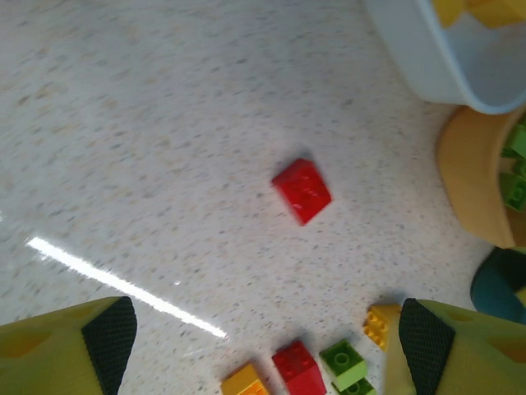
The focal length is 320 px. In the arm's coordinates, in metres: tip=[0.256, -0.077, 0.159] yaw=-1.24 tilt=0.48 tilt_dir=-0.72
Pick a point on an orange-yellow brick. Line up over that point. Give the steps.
Orange-yellow brick: at (380, 314)
Going straight down, the gripper lands at: (181, 199)
Offset right in the picture ~ 0.177 m
Offset up in the picture ~ -0.128 m
Picture right, in the arm's axes = (cos(yaw), sin(yaw)) = (cos(-1.24), sin(-1.24)) = (0.325, -0.946)
Picture up, in the arm's axes = (-sin(yaw), cos(yaw)) = (0.946, 0.325)
Move = offset right * picture right + offset up * picture up = 0.177 * (0.325, -0.946) + (-0.128) * (0.946, 0.325) = (-0.064, -0.209) m
Goal = tip + move = (0.256, -0.077) + (-0.064, -0.209) = (0.192, -0.286) m
Length of the move = sqrt((-0.064)**2 + (-0.209)**2) = 0.219 m
Lined up already (within 0.02 m)? 0.219 >= 0.02, so no
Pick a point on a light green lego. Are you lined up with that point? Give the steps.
Light green lego: at (346, 366)
Going straight down, the gripper lands at: (181, 199)
Offset right in the picture ~ 0.134 m
Offset up in the picture ~ -0.167 m
Picture right, in the arm's axes = (cos(yaw), sin(yaw)) = (cos(-1.24), sin(-1.24)) = (0.325, -0.946)
Picture up, in the arm's axes = (-sin(yaw), cos(yaw)) = (0.946, 0.325)
Move = offset right * picture right + offset up * picture up = 0.134 * (0.325, -0.946) + (-0.167) * (0.946, 0.325) = (-0.114, -0.181) m
Goal = tip + move = (0.256, -0.077) + (-0.114, -0.181) = (0.142, -0.258) m
Length of the move = sqrt((-0.114)**2 + (-0.181)**2) = 0.214 m
Lined up (within 0.02 m)? 0.214 >= 0.02, so no
